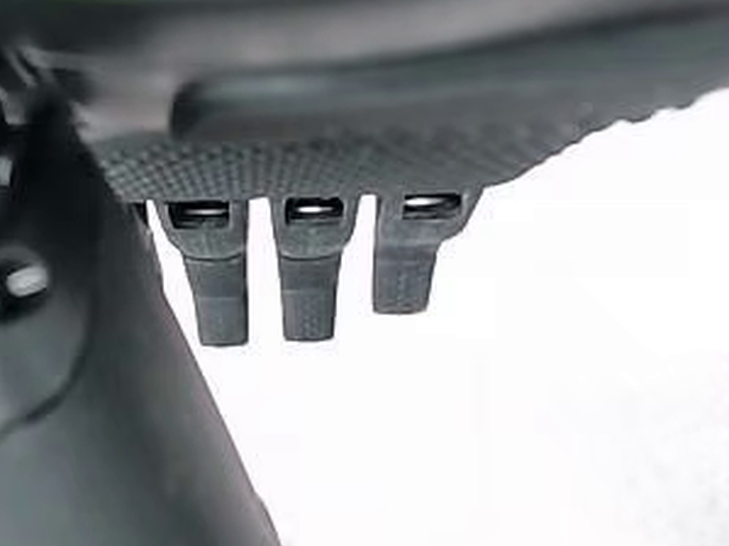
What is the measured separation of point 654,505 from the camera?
1.886ft

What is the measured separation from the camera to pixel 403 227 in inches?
6.73

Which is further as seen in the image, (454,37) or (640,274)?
(640,274)

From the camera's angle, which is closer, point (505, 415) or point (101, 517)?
point (101, 517)

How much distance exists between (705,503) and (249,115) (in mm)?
584

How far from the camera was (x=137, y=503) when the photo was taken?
2.17 inches

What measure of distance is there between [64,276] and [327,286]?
14.1cm

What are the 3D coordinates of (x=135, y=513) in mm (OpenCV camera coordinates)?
(-18, 19, 55)

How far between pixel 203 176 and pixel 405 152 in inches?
0.92

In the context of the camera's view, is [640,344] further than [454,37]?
Yes

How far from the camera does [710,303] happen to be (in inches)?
21.46

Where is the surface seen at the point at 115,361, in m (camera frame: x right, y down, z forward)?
(-0.019, 0.007, 0.055)

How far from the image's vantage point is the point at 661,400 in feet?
1.854

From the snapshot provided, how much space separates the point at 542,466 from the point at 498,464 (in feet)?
0.112

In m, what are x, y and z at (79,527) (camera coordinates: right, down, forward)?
(-0.022, 0.019, 0.052)

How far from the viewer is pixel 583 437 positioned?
593 millimetres

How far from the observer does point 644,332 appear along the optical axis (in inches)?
22.26

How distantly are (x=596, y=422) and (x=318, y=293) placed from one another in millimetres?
448

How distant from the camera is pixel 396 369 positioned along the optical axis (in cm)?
65.7

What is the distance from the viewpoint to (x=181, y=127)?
0.208 feet

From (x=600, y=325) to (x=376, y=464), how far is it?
22.8 cm
